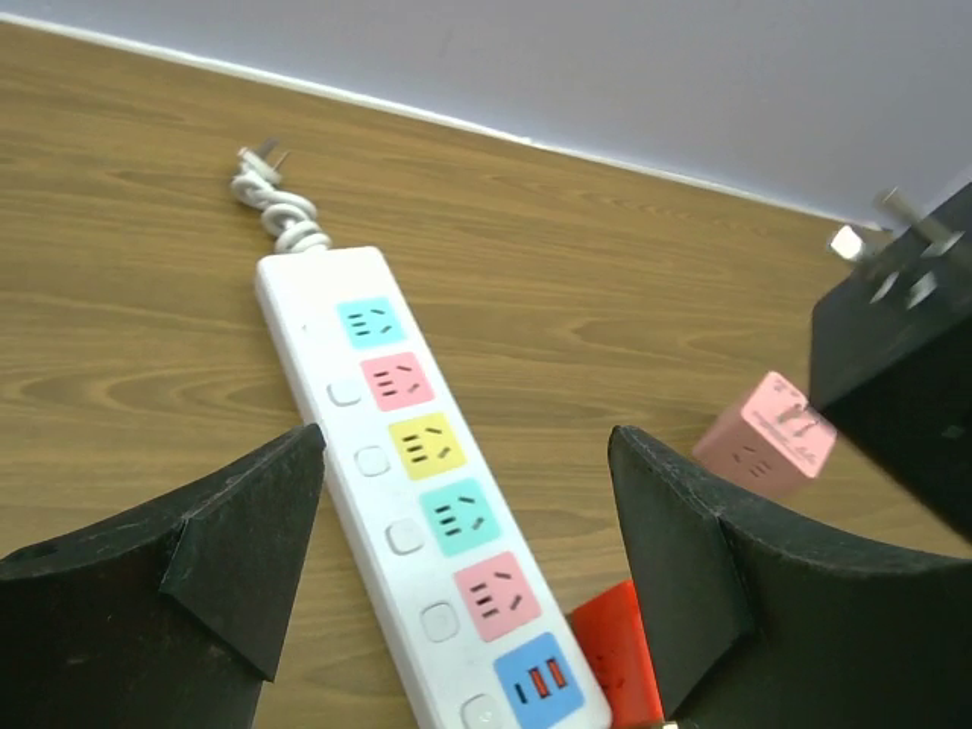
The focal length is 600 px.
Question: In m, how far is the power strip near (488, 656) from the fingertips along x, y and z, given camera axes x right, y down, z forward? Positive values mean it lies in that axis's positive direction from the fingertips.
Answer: (0.005, 0.110, 0.113)

